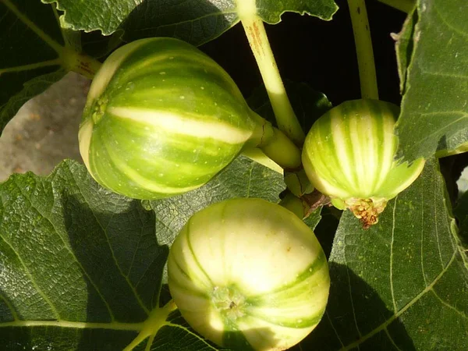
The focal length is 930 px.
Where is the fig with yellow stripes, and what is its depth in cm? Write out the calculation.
Position in the image: (166, 120)
Edge pixels: (82, 118), (291, 142)
Size in pixels = sqrt((291 - 82)^2 + (142 - 118)^2) = 210 px
Actual size: about 5.2 cm
Depth = focal length * actual size / size in pixels = 930 * 5.2 / 210 = 23.0 cm
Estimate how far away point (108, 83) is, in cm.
23.4
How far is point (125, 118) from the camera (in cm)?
22.6
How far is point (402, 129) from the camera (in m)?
0.216
